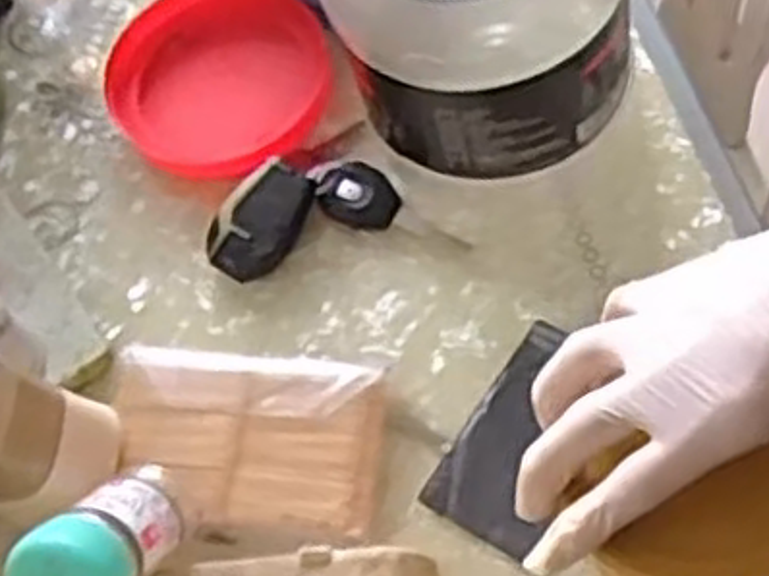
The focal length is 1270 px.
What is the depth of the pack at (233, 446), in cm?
59.9
